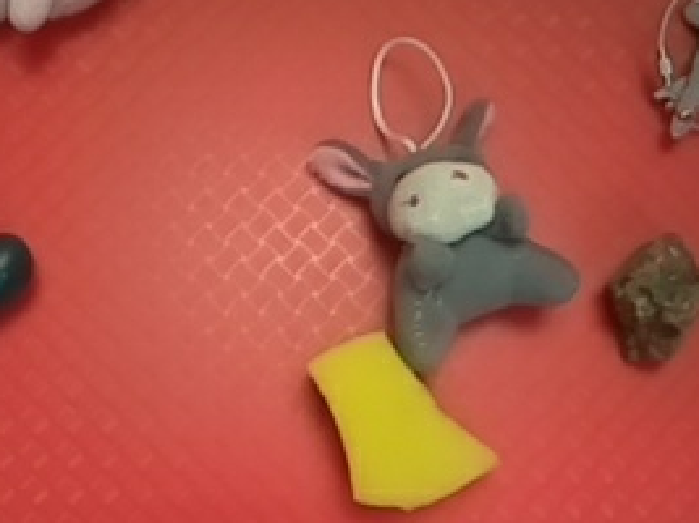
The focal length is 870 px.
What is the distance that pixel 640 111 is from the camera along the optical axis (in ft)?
1.005

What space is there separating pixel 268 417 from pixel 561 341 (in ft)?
0.325

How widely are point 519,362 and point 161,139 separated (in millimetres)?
138

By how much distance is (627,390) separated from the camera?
0.933 ft

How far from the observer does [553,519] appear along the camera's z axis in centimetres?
27.3

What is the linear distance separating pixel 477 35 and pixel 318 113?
6.1 cm

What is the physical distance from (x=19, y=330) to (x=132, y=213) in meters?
0.053

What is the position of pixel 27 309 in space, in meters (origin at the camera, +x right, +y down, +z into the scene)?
(-0.104, 0.014, 0.275)

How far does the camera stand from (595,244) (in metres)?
0.295

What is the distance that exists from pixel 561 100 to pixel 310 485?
15.3cm

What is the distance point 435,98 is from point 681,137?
0.084 metres

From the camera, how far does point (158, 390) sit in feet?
0.895

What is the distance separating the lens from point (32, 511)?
261mm

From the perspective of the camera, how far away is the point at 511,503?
27.3 centimetres

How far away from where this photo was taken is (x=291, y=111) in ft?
0.974

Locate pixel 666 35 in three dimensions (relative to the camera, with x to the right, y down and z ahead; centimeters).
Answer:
(10.8, -7.7, 31.3)

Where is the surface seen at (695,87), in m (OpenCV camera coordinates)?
(0.115, -0.058, 0.304)

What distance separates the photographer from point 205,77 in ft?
0.975
